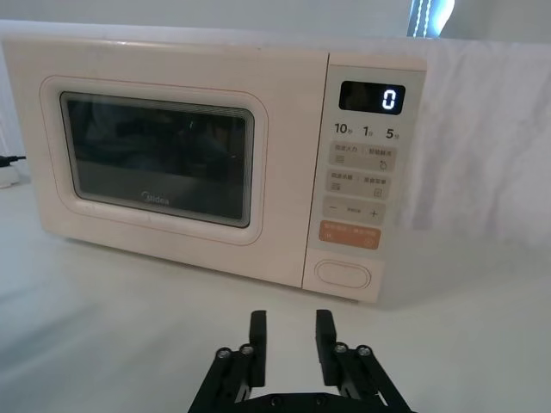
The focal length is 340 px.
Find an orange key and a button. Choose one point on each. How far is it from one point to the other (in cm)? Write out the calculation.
Orange key: pixel (349, 235), depth: about 33.1 cm
Button: pixel (342, 274), depth: about 34.9 cm
Offset in the image plane: about 4.2 cm
Depth offset = 34.9 - 33.1 = 1.8 cm
Straight-line distance = sqrt(offset in the image plane^2 + depth offset^2) = sqrt(4.2^2 + 1.8^2) = 4.6 cm
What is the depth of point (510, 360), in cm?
31.2
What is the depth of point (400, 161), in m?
0.296
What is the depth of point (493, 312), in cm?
37.4
